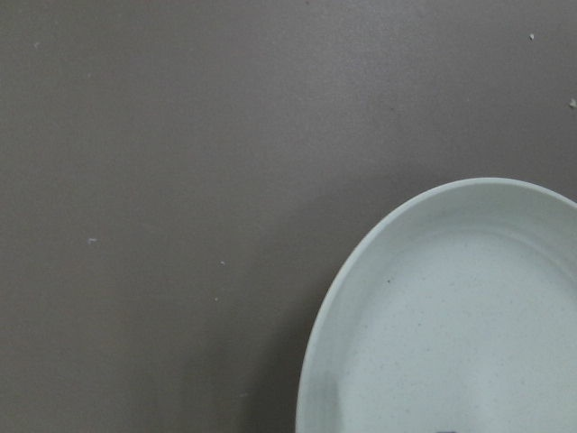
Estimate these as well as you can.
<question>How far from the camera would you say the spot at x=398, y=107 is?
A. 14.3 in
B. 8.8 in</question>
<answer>B</answer>
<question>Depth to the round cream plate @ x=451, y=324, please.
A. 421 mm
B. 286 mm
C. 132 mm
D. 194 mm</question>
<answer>D</answer>
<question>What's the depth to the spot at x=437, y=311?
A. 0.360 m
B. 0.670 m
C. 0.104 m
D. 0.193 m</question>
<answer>D</answer>
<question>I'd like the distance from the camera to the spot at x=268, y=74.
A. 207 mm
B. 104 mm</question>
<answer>A</answer>
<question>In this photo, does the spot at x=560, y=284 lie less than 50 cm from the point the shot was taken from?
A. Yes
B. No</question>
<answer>A</answer>
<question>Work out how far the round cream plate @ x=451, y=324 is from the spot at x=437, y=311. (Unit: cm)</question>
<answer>0.9 cm.</answer>
